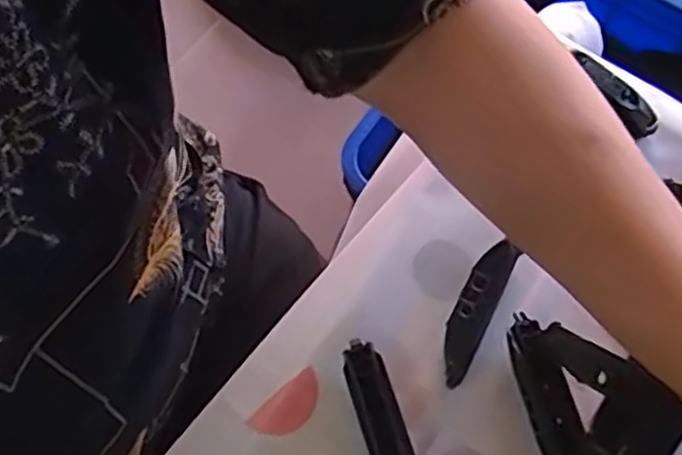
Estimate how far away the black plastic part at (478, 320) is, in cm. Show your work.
Edges: (510, 242), (445, 384)
Physical size: about 7.9 cm
Apparent size = sqrt((510 - 445)^2 + (384 - 242)^2) = 156 px
Focal length: about 740 px
Depth = focal length * physical size / apparent size = 740 * 7.9 / 156 = 37.5 cm
